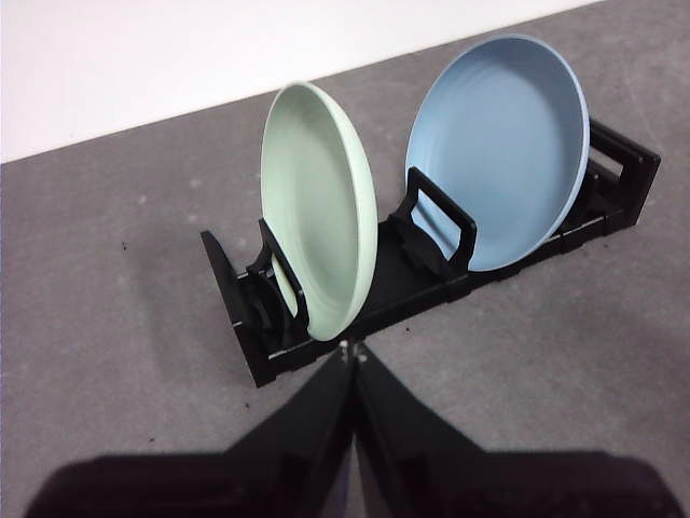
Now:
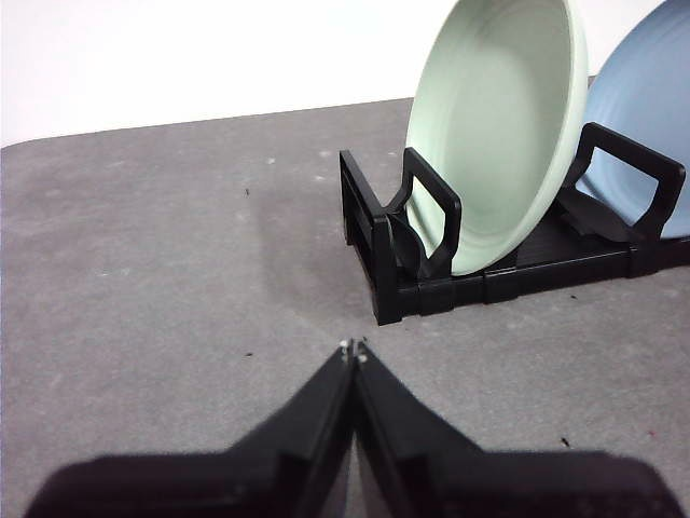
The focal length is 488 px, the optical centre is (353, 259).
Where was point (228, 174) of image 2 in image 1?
[101, 224]
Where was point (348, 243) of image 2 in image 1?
[224, 304]
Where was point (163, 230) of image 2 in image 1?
[49, 309]
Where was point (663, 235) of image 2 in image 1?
[470, 269]
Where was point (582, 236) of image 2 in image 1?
[416, 268]
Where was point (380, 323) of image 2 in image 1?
[258, 385]
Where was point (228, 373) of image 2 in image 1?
hidden
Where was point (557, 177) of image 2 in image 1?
[364, 285]
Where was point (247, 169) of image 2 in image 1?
[120, 215]
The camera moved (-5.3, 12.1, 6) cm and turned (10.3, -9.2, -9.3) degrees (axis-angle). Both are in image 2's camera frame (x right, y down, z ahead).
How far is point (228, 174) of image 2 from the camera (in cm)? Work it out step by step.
Match in image 1: (101, 224)
Lens distortion: small
Without the rotation = (101, 224) rotated by (-10.3, 9.2, 9.3) degrees = (195, 280)
Shift in y = 280 − 174 = 106 px
Pixels from centre = 280 − 259 = 21 px
Depth = (focal length × move down − pixels from centre × move ahead) ÷ shift = (488 × 12.1 − 21 × 6) ÷ 106 = (5904.8 − 126) ÷ 106 = 5778.8 ÷ 106 = 54.5 cm
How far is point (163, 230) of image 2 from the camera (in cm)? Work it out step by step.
Match in image 1: (49, 309)
Lens distortion: small
Without the rotation = (49, 309) rotated by (-10.3, 9.2, 9.3) degrees = (132, 350)
Shift in y = 350 − 230 = 120 px
Pixels from centre = 350 − 259 = 91 px
Depth = (focal length × move down − pixels from centre × move ahead) ÷ shift = (488 × 12.1 − 91 × 6) ÷ 120 = (5904.8 − 546) ÷ 120 = 5358.8 ÷ 120 = 44.7 cm
